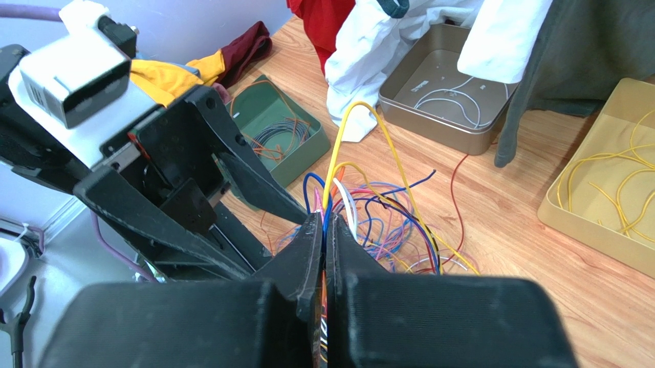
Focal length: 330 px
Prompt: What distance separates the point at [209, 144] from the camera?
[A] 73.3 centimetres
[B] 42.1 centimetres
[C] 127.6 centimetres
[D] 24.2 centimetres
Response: [D]

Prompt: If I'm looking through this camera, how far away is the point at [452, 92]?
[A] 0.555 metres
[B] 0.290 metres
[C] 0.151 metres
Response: [A]

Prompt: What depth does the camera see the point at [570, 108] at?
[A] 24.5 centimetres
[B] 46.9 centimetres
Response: [B]

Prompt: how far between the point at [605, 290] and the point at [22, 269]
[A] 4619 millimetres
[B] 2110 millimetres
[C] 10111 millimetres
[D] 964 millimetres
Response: [D]

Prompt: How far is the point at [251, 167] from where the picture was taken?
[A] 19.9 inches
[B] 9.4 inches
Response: [B]

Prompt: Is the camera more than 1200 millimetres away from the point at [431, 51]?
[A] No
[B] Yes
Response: [A]

